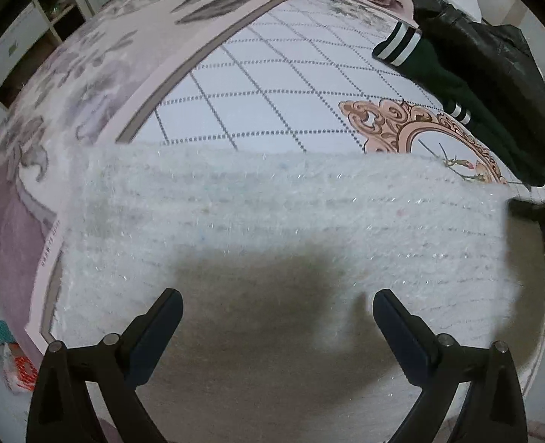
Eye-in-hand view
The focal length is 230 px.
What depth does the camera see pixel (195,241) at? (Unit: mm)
168
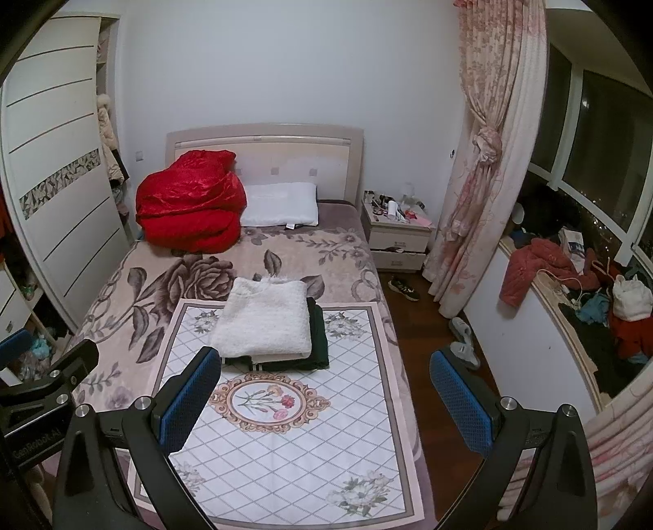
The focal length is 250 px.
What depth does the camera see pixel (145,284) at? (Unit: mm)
1104
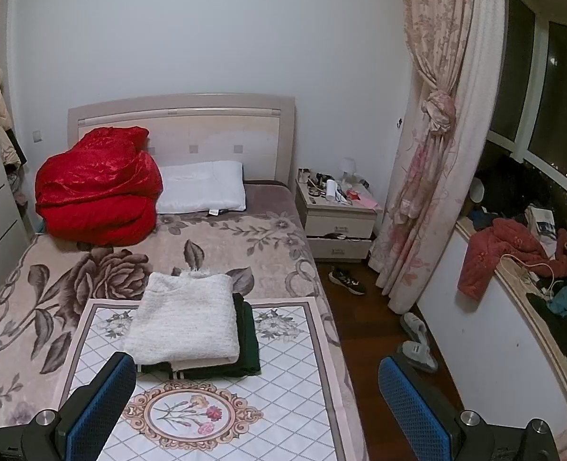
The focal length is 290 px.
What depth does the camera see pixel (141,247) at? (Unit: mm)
1338
